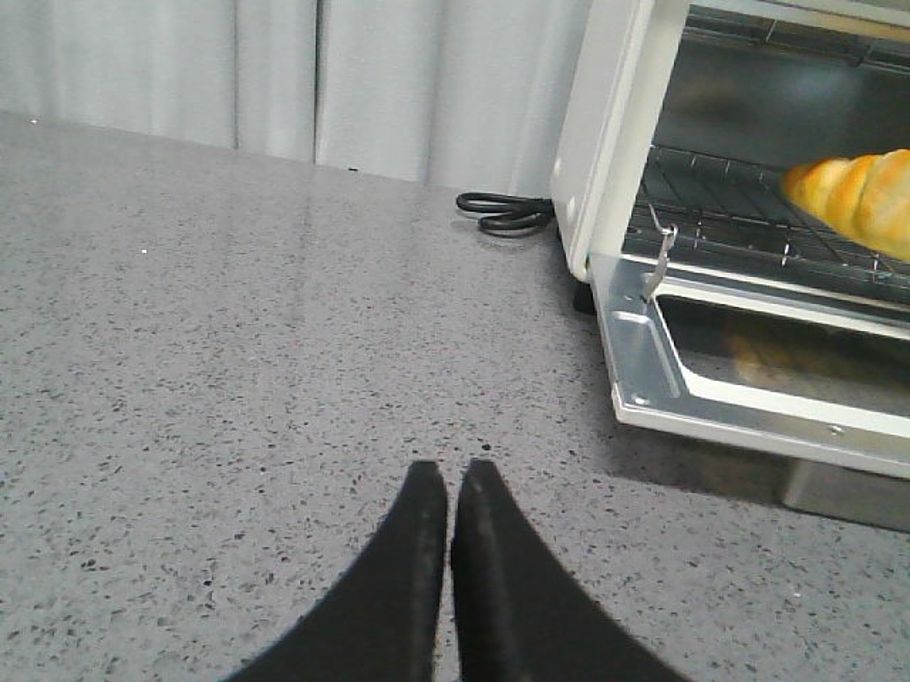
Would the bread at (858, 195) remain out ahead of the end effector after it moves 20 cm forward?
yes
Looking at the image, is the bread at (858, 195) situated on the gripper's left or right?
right
